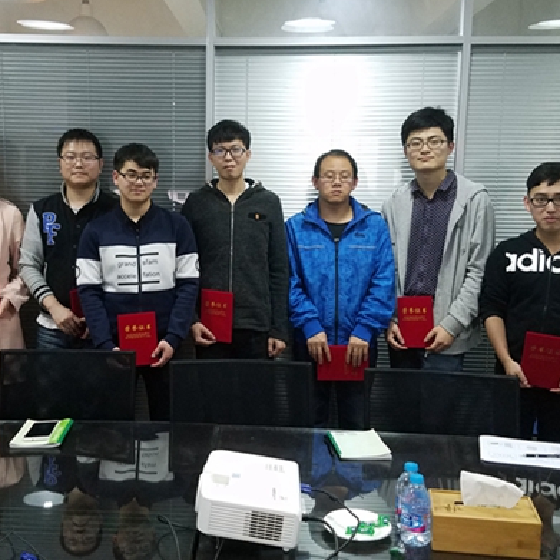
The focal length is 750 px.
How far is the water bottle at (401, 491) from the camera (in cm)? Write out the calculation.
Edges: (412, 461), (397, 530)
Physical size ≈ 16.4 cm
Size in pixels = √((412 − 397)² + (530 − 461)²) = 71 px
Depth = focal length × physical size / size in pixels = 750 × 16.4 / 71 = 173.2 cm
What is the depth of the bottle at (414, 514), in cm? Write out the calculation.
Edges: (413, 470), (415, 547)
Physical size ≈ 17.4 cm
Size in pixels = √((415 − 413)² + (547 − 470)²) = 77 px
Depth = focal length × physical size / size in pixels = 750 × 17.4 / 77 = 169.5 cm
